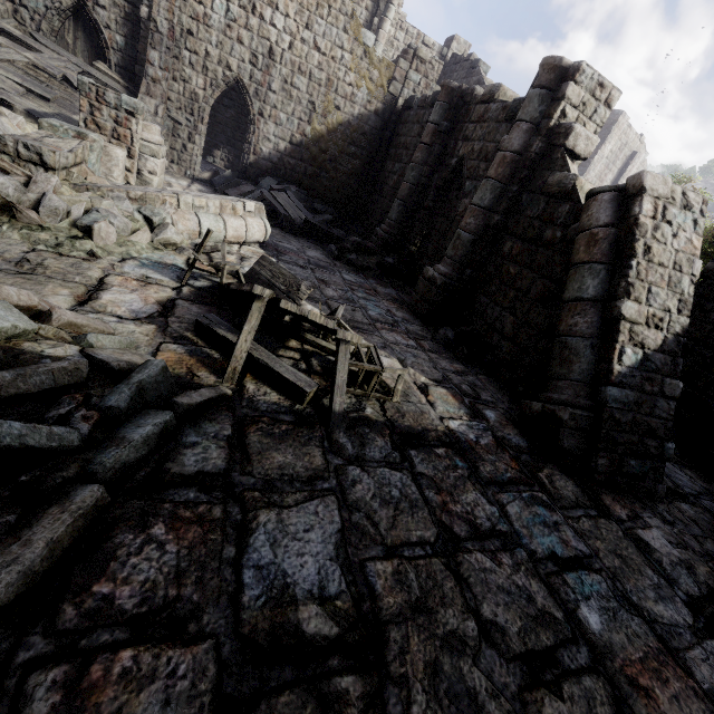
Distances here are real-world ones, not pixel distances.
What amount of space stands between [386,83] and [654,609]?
18.0 metres

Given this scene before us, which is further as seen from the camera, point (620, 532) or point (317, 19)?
point (317, 19)

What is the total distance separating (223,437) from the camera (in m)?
3.36

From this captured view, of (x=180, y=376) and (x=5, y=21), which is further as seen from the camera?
(x=5, y=21)

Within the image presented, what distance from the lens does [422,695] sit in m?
2.21

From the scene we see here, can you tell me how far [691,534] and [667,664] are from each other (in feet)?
9.24

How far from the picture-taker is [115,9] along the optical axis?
39.1ft

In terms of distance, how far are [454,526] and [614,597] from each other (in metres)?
1.68

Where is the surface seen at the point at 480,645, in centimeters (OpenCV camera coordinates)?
(90, 211, 261)

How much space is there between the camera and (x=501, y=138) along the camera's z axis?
355 inches

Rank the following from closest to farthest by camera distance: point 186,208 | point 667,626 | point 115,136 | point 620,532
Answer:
point 667,626
point 620,532
point 186,208
point 115,136

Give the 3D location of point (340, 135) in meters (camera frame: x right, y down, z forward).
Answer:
(-0.70, -9.61, 15.50)

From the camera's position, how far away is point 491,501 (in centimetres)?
401

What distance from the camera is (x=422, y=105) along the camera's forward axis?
13.4 meters

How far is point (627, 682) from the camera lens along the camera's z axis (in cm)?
278

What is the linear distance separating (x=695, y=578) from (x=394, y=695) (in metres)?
4.30

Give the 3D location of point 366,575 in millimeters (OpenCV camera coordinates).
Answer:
(73, 1673, 2738)

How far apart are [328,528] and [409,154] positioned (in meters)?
14.2

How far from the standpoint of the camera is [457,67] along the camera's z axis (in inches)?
844

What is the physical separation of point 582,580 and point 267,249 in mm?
9346

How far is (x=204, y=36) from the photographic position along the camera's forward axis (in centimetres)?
1278

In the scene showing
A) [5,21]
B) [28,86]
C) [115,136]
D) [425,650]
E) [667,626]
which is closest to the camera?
[425,650]

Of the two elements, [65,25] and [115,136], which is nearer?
[115,136]
